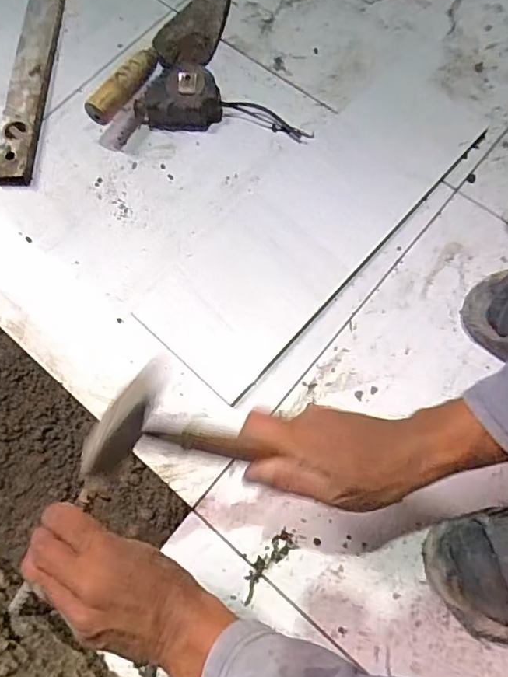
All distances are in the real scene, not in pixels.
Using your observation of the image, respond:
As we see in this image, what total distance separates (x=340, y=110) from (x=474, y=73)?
8.04 inches

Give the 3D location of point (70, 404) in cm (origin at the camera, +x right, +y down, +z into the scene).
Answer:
(-20.9, 7.4, 59.4)

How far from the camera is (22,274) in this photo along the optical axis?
648 mm

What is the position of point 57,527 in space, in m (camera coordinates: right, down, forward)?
(-0.151, 0.144, 0.407)

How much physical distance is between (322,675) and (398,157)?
56.9cm

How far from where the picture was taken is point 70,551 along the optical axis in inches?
15.58

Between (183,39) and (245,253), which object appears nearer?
(245,253)

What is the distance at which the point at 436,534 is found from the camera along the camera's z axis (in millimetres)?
524

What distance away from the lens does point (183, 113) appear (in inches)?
27.17

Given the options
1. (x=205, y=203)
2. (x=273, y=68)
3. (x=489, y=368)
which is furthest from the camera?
(x=273, y=68)

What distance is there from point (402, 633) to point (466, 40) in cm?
77.0

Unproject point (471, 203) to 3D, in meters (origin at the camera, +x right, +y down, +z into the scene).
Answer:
(0.278, -0.173, 0.650)

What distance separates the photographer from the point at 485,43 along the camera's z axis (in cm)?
72.5

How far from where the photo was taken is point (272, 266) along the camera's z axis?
634 mm

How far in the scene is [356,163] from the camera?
663 mm

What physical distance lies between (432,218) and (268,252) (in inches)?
8.35

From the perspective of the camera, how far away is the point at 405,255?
24.87 inches

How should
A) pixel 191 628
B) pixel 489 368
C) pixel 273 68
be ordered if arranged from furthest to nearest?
pixel 273 68, pixel 489 368, pixel 191 628

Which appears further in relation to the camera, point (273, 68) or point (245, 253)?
point (273, 68)

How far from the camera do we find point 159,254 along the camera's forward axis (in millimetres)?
643

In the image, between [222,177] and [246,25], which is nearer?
[222,177]

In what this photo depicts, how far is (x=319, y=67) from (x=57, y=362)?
54.2 cm

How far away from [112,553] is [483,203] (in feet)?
1.90
